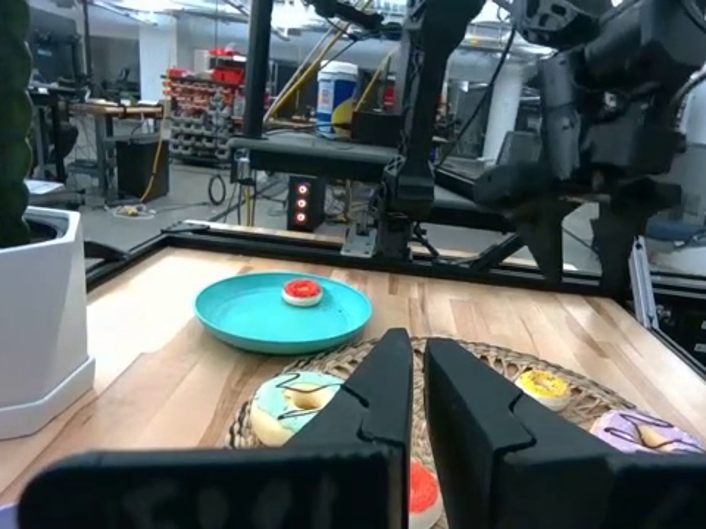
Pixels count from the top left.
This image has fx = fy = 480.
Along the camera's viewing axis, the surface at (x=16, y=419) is 289 millimetres out.
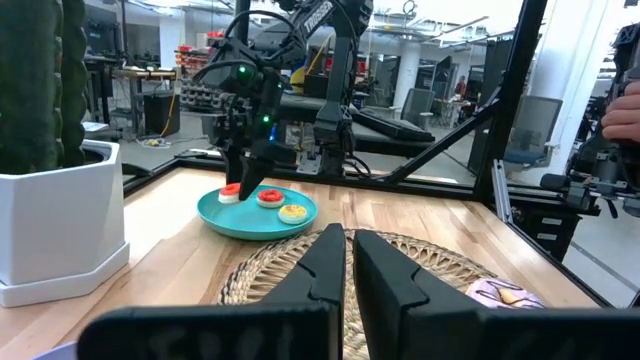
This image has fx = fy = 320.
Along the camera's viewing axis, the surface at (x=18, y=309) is 260 millimetres out.
